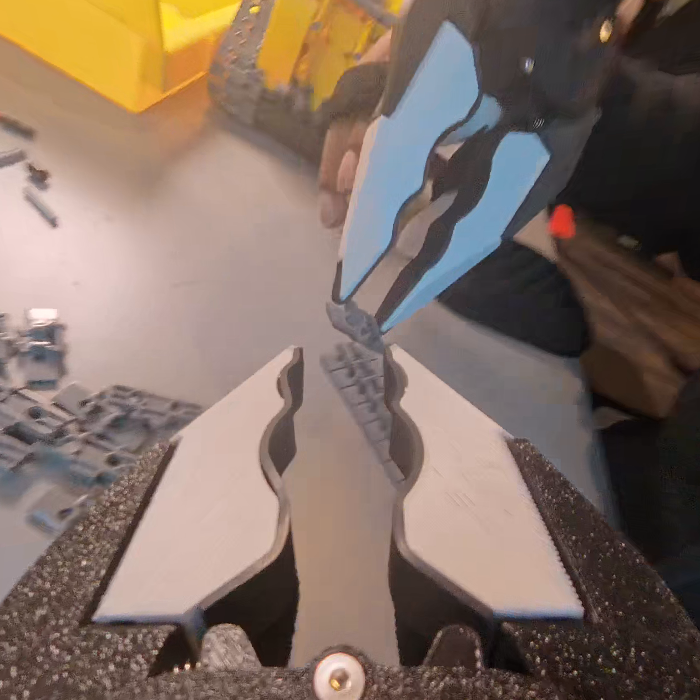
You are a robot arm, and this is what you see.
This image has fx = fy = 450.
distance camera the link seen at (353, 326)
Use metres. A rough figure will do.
0.18 m or so.
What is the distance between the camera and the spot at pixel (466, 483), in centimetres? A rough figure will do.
The depth is 8 cm.
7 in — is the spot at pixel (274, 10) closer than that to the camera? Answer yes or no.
No.
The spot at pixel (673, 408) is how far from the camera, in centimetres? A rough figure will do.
I'd say 30 cm.
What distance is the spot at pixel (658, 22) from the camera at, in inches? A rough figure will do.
It's about 50 in away.
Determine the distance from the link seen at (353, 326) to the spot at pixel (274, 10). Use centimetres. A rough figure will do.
Straight line: 26 cm.
